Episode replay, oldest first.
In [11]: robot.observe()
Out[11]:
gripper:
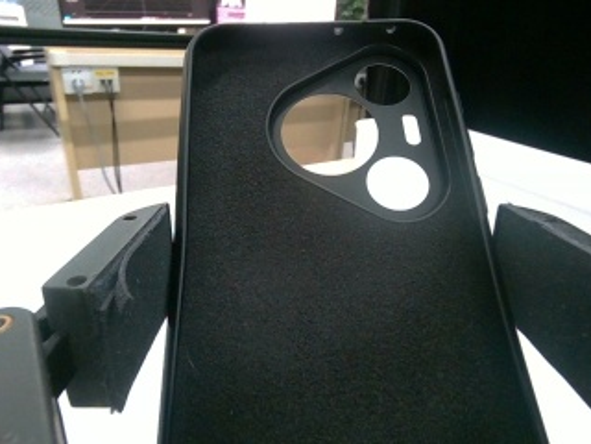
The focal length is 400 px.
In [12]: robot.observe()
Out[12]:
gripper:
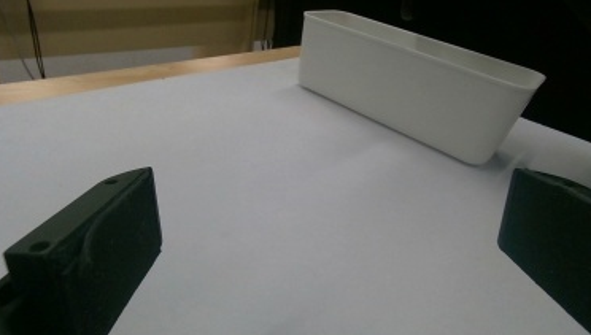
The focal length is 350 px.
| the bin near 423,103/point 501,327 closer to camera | Point 501,327. |
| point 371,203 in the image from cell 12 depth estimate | 29.0 centimetres. |
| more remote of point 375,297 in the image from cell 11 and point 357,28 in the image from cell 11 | Point 357,28 in the image from cell 11. |
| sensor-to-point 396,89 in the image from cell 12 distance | 39.0 centimetres. |
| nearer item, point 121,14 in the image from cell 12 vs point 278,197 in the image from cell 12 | Point 278,197 in the image from cell 12. |
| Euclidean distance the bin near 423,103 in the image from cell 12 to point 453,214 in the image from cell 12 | 13.5 centimetres. |
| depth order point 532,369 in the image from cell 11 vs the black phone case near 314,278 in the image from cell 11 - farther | Point 532,369 in the image from cell 11. |
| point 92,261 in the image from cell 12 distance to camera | 6.2 centimetres. |
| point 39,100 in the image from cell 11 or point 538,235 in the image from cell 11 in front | Point 538,235 in the image from cell 11. |
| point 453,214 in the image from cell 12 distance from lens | 29.7 centimetres. |
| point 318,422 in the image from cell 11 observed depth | 8.2 centimetres. |
